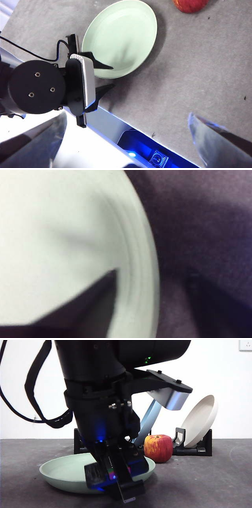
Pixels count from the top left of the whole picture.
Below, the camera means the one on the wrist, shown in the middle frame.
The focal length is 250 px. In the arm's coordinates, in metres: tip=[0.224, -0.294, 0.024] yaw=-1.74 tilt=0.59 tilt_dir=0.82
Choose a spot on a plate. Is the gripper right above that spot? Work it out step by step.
Plate: at (43, 213)
Spot straight below the gripper: (152, 275)
Offset right in the picture: about -0.084 m
Offset up in the picture: about 0.033 m
Picture right, in the arm's axes = (cos(yaw), sin(yaw)) = (cos(-1.74), sin(-1.74)) = (-0.168, -0.986)
Picture up, in the arm's axes = (-sin(yaw), cos(yaw)) = (0.986, -0.168)
Move = offset right * picture right + offset up * picture up = -0.084 * (-0.168, -0.986) + 0.033 * (0.986, -0.168) = (0.047, 0.077) m
Target = tip + move = (0.224, -0.294) + (0.047, 0.077) = (0.271, -0.217) m
Length of the move = sqrt(0.047^2 + 0.077^2) = 0.090 m
Lined up (within 0.02 m)? 0.090 >= 0.02, so no
